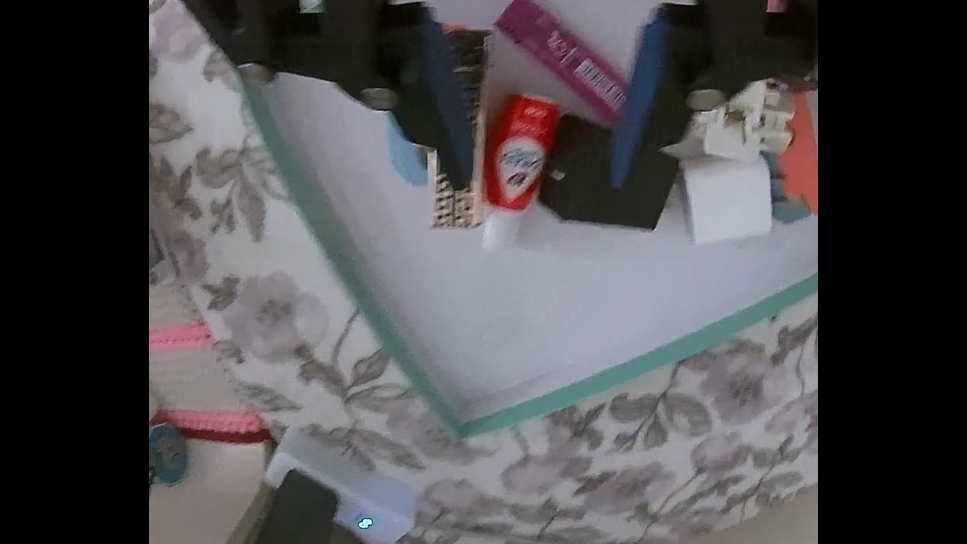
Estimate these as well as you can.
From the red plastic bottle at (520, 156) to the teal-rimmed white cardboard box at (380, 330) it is 109 mm.
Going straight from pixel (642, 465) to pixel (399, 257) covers 234 mm.
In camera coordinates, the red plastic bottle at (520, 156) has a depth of 179 mm.
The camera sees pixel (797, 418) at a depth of 272 mm.
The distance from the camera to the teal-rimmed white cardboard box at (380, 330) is 213 mm.
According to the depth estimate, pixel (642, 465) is 288 mm from the camera.
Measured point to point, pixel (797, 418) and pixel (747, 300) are 160 mm apart.
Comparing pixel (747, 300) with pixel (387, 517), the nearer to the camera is pixel (747, 300).
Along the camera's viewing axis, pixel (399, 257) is 221 mm out.
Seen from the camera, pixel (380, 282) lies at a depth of 226 mm.
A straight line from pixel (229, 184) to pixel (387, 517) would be 247 mm long.
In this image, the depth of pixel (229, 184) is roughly 208 mm.
